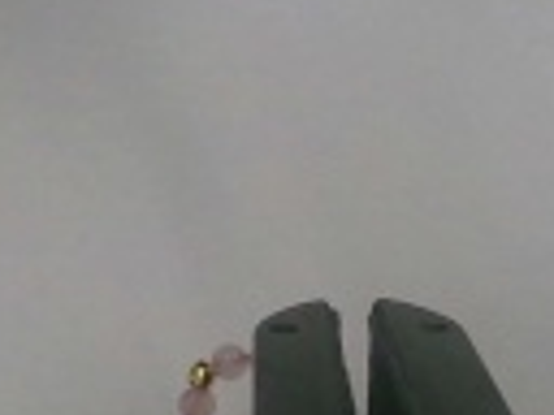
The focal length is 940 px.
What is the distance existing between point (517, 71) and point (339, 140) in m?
0.040

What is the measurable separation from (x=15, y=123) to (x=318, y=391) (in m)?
0.108

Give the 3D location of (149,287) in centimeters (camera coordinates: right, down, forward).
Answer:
(-2.1, 1.4, 15.6)

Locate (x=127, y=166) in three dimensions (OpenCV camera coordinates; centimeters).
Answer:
(-2.7, -0.7, 16.9)

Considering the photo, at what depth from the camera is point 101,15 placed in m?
0.188

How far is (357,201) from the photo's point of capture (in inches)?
6.66

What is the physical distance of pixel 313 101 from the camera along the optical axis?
0.594 feet

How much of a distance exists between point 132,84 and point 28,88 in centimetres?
1.9

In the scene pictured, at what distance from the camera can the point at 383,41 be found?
19.1 centimetres

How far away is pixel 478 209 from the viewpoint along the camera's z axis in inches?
6.72

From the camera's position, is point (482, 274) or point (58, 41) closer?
point (482, 274)

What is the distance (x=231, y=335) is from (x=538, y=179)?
0.065 m

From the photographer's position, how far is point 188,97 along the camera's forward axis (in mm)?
179

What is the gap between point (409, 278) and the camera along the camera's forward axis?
0.530 ft

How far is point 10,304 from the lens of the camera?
0.152m

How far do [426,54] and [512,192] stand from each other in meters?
0.035

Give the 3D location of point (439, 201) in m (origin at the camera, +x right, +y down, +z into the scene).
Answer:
(0.029, -0.001, 0.171)

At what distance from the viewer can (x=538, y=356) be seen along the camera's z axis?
0.510 feet

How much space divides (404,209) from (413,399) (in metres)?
0.094
